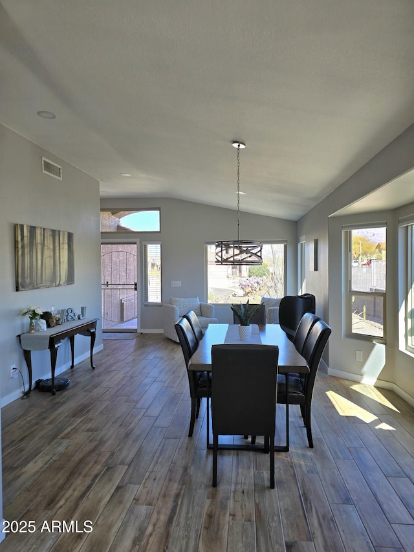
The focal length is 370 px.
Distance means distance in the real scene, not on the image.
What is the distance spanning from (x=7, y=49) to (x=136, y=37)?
104cm

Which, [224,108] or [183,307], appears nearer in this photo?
[224,108]

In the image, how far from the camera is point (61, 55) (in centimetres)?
250

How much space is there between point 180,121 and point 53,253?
8.47ft

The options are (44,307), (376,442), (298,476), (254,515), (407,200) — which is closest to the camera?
(254,515)

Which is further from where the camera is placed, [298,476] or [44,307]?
[44,307]

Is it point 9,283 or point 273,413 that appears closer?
point 273,413

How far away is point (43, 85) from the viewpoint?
3.03m

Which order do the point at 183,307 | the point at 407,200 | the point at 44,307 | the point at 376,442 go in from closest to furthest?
1. the point at 376,442
2. the point at 407,200
3. the point at 44,307
4. the point at 183,307

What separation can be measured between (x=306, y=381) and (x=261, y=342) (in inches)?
25.3

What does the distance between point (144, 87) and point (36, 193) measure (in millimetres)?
2447

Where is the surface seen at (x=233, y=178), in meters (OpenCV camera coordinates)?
(0.37, -1.38, 5.25)

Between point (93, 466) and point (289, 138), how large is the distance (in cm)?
308

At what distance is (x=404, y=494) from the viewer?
2.39 meters

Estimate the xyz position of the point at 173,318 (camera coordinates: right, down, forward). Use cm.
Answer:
(-67, 83, 735)

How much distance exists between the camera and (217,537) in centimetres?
201

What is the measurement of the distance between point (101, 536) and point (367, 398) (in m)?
3.14

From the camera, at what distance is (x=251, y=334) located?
13.1 feet

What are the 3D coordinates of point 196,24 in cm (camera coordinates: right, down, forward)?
(-5, -128, 190)

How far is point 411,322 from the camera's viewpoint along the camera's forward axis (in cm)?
412

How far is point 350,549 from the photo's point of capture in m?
1.91

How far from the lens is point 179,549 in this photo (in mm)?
1918

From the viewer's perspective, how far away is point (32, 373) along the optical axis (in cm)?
440
